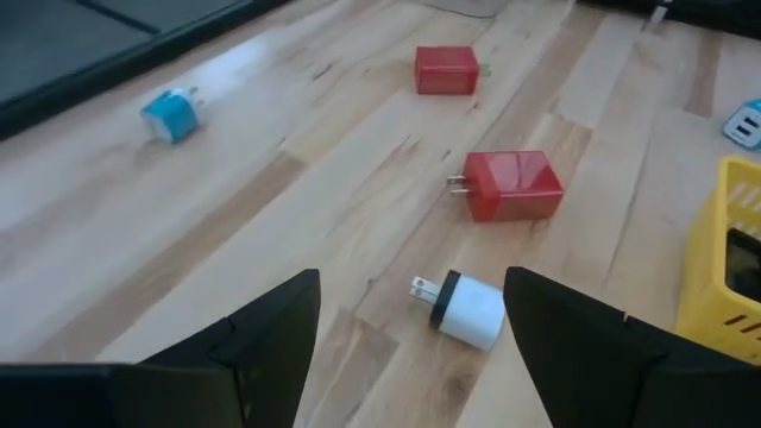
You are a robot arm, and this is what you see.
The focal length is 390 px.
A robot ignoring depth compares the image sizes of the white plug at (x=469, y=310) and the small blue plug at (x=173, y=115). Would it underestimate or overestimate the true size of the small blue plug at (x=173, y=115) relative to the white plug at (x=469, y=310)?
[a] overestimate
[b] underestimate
b
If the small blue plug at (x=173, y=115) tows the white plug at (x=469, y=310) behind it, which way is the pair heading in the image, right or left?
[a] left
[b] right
a
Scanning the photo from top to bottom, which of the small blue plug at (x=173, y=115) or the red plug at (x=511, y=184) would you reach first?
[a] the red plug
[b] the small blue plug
b
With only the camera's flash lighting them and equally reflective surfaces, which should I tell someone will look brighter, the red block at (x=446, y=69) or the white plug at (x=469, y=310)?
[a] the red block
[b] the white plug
b
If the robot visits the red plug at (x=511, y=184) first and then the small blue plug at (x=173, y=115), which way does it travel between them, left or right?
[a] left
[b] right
a
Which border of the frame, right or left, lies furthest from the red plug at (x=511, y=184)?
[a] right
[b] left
b
